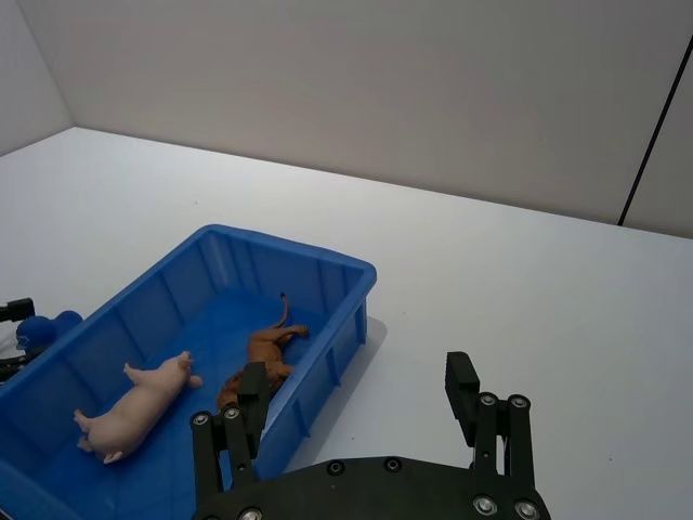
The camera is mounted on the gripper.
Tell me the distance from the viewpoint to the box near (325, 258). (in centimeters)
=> It's about 34.8 centimeters away.
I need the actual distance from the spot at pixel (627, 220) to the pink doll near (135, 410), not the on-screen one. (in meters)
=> I'd say 0.507 meters.
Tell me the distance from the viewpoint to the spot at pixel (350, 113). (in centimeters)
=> The spot at pixel (350, 113) sits about 54.5 centimeters away.
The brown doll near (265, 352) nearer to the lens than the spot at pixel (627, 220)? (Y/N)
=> Y
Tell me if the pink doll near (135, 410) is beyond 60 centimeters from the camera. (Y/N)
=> N
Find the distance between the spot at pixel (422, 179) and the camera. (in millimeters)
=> Roughly 555 millimeters.
